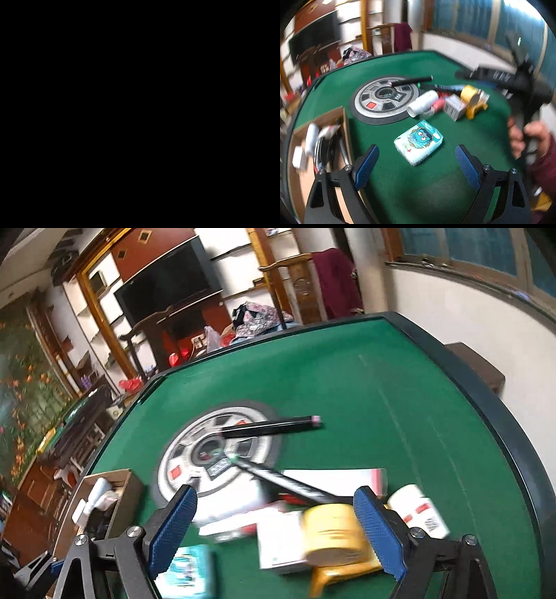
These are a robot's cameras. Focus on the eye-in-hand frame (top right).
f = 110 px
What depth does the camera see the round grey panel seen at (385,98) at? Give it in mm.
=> Around 267 millimetres
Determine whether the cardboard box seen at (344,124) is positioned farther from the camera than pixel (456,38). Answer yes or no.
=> No
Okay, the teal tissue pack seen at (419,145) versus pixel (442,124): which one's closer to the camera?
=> The teal tissue pack seen at (419,145)
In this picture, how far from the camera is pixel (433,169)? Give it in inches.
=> Around 6.1 inches
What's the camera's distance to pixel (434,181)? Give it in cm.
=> Around 14.1 centimetres
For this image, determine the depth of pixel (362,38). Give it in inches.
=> Around 54.4 inches
